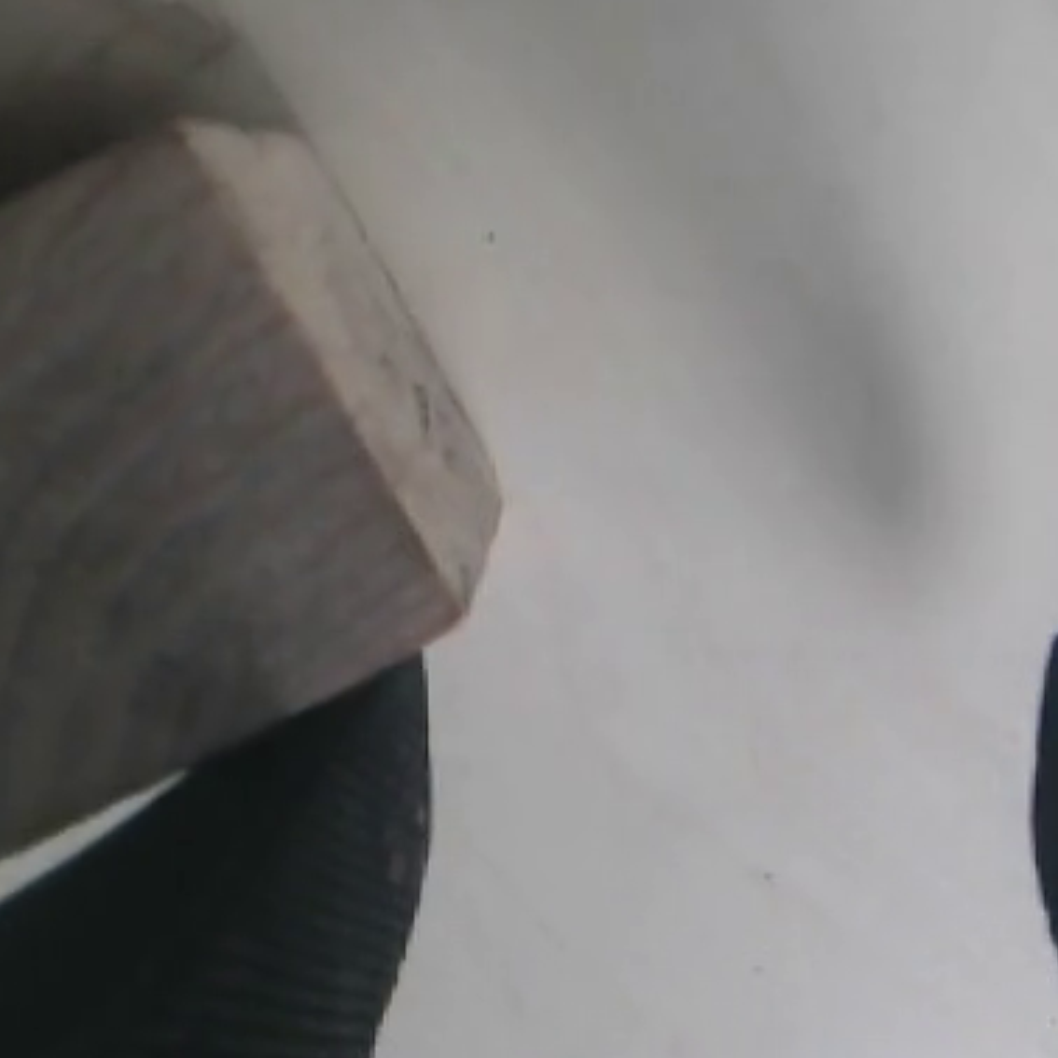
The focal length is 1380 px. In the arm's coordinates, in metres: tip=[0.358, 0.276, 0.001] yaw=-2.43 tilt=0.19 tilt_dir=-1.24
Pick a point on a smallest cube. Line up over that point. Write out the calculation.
Smallest cube: pixel (104, 485)
Where the gripper would land: (726, 641)
Offset right in the image ≈ -0.046 m
Offset up in the image ≈ 0.028 m
Image right, in the arm's axes = (cos(yaw), sin(yaw)) = (cos(-2.43), sin(-2.43)) = (-0.757, -0.653)
Image up, in the arm's axes = (-sin(yaw), cos(yaw)) = (0.653, -0.757)
Move = offset right × image right + offset up × image up = -0.046 × (-0.757, -0.653) + 0.028 × (0.653, -0.757) = (0.053, 0.009) m
Goal = tip + move = (0.358, 0.276) + (0.053, 0.009) = (0.411, 0.285) m
Length of the move = √(0.053² + 0.009²) = 0.054 m
Lined up before moving (within 0.02 m)? 0.054 ≥ 0.02, so no
